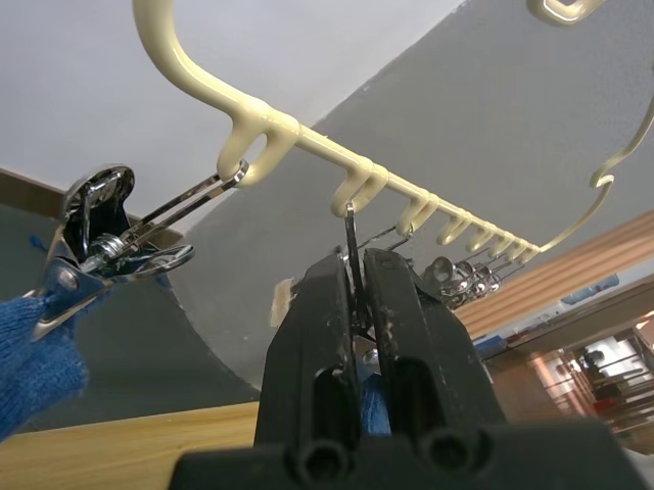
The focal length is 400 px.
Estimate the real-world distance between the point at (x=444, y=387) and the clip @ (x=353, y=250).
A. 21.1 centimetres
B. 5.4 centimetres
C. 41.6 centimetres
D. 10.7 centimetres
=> B.
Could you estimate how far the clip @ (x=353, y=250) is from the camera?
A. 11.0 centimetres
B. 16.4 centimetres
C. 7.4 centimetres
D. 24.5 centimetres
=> A.
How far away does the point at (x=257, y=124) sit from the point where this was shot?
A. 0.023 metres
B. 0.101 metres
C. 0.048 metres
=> B.
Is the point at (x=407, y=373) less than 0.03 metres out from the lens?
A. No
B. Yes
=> A.
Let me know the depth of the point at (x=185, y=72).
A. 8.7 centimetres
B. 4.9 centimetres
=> A.
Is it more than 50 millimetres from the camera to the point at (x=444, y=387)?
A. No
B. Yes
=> B.
